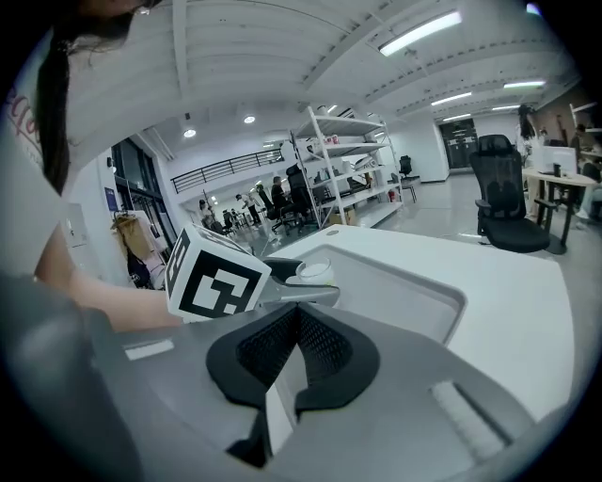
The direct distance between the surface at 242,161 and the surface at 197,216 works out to 11 ft.
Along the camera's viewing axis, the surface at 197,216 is 19 ft out.
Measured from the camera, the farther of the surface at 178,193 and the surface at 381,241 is the surface at 178,193.
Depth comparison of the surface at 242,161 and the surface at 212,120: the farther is the surface at 242,161.
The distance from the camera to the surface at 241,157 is 19 ft.
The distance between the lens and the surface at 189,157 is 16 ft.
